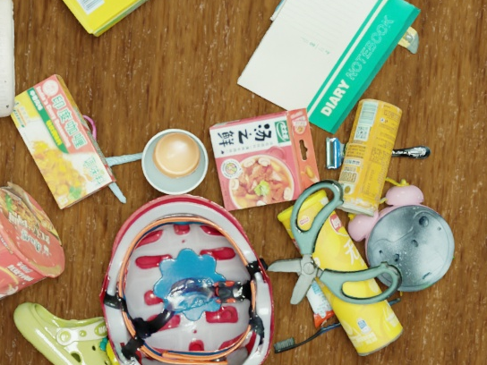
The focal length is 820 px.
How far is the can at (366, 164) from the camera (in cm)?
106.2
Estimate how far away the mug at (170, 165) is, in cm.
103.3
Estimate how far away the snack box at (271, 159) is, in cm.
107.3
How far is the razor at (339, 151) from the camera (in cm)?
110.5
